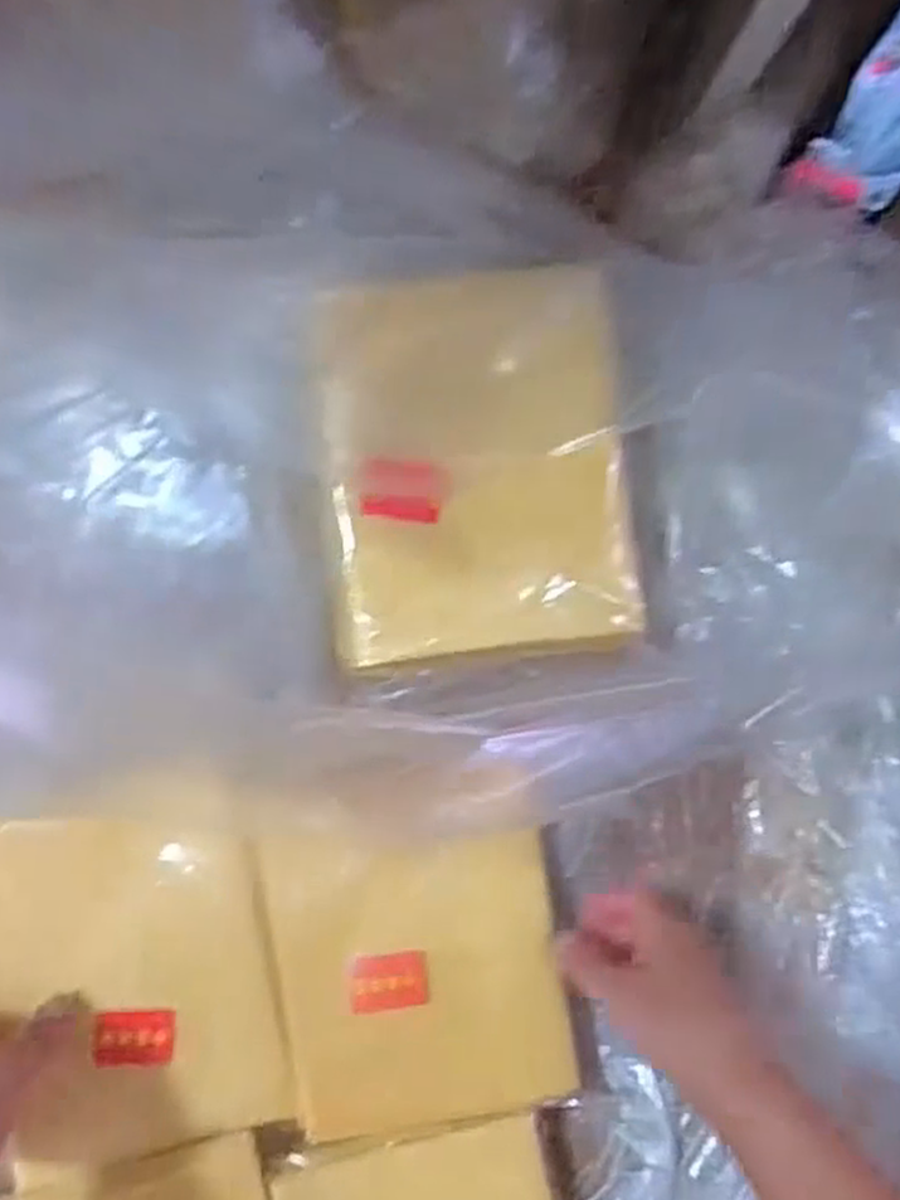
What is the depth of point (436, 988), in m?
0.517
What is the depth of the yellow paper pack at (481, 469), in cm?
48.5
